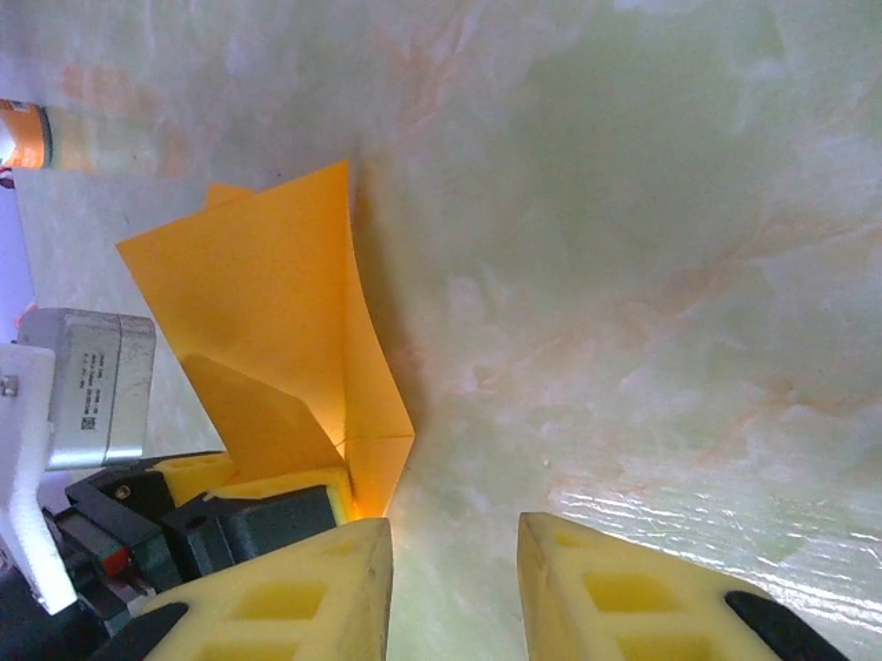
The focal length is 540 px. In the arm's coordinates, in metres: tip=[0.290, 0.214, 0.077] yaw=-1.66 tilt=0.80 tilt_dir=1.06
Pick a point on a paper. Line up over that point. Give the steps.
Paper: at (250, 282)
Where the gripper would land: (623, 443)
Error right in the picture ≈ -0.122 m
Error up in the picture ≈ 0.042 m
Picture right, in the arm's axes = (cos(yaw), sin(yaw)) = (cos(-1.66), sin(-1.66)) = (-0.089, -0.996)
Picture up, in the arm's axes = (-sin(yaw), cos(yaw)) = (0.996, -0.089)
Move = error right * picture right + error up * picture up = -0.122 * (-0.089, -0.996) + 0.042 * (0.996, -0.089) = (0.053, 0.118) m
Target = tip + move = (0.290, 0.214) + (0.053, 0.118) = (0.343, 0.332) m
Distance to move = sqrt(0.053^2 + 0.118^2) = 0.129 m
Already lined up (within 0.02 m)? 0.129 >= 0.02, so no
